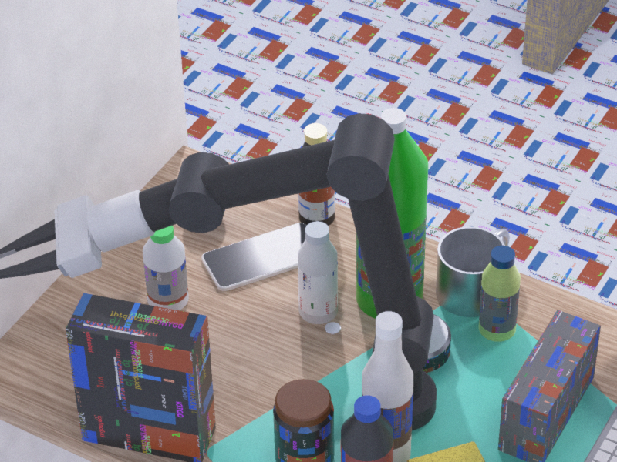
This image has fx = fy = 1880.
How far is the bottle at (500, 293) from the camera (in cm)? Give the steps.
Actual span: about 4.6 cm
Edge pixels: (481, 292), (518, 295)
Span in the image = sqrt((518 - 481)^2 + (295 - 292)^2) = 37 px
Distance = focal length * actual span / span in the image = 1880 * 4.6 / 37 = 233.7 cm
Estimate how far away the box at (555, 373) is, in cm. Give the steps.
Actual span: about 19.1 cm
Edge pixels: (509, 454), (587, 320)
Span in the image = sqrt((587 - 509)^2 + (454 - 320)^2) = 155 px
Distance = focal length * actual span / span in the image = 1880 * 19.1 / 155 = 231.7 cm
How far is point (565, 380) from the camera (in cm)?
223.3
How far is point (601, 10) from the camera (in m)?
4.437
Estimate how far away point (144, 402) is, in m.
2.218
